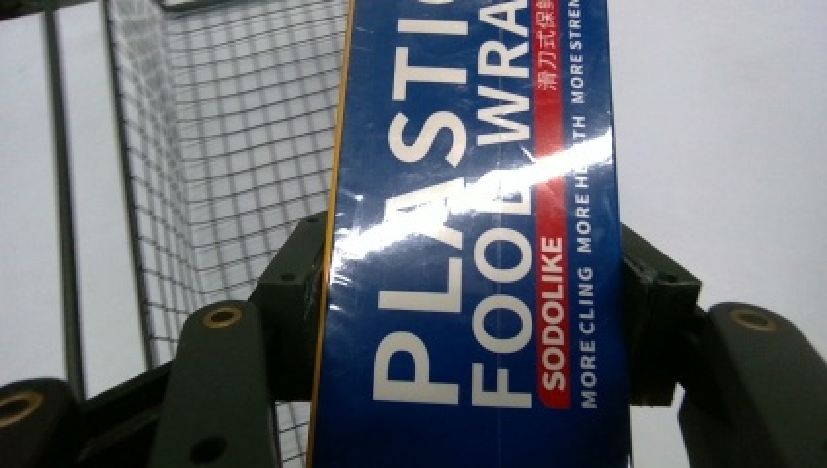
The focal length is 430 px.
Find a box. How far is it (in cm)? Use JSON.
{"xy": [472, 369], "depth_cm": 6.9}
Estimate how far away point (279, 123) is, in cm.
26.5
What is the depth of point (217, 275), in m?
0.237
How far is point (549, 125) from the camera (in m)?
0.081
